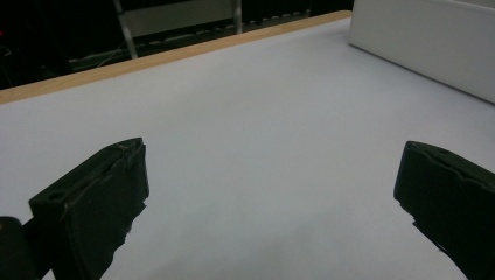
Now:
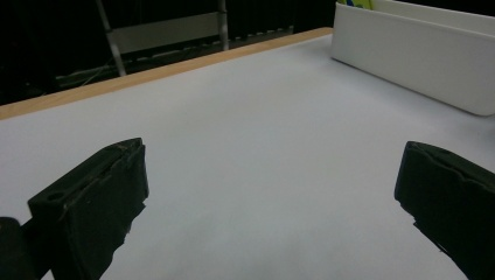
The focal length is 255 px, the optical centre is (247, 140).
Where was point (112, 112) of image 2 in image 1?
[114, 98]
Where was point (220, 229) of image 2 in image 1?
[219, 230]
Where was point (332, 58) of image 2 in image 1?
[349, 45]
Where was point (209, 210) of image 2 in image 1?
[209, 208]
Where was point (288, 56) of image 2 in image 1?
[303, 41]
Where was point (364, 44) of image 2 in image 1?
[387, 29]
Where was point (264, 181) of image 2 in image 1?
[269, 178]
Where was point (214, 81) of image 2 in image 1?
[222, 67]
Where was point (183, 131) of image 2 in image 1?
[187, 120]
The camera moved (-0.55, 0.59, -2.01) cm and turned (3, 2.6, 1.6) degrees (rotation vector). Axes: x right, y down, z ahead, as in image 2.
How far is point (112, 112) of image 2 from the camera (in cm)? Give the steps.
Match in image 1: (114, 98)
Lens distortion: small
Without the rotation = (114, 98) rotated by (-3, -2.6, -1.6) degrees = (99, 115)
Disparity in x = 99 − 112 = -13 px
Pixels from centre = 99 − 247 = -148 px
Depth = (focal length × move right − pixels from centre × move ahead) / disparity = (255 × (-0.55) − (-148) × (-2.01)) / (-13) = (-140.25 − 297.48) / (-13) = -437.73 / (-13) = 33.7 cm
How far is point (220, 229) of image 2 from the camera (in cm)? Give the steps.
Match in image 1: (219, 230)
Lens distortion: small
Without the rotation = (219, 230) rotated by (-3, -2.6, -1.6) degrees = (209, 247)
Disparity in y = 247 − 229 = 18 px
Pixels from centre = 247 − 140 = 107 px
Depth = (focal length × move down − pixels from centre × move ahead) / disparity = (255 × 0.59 − 107 × (-2.01)) / 18 = (150.45 − (-215.07)) / 18 = 365.52 / 18 = 20.3 cm
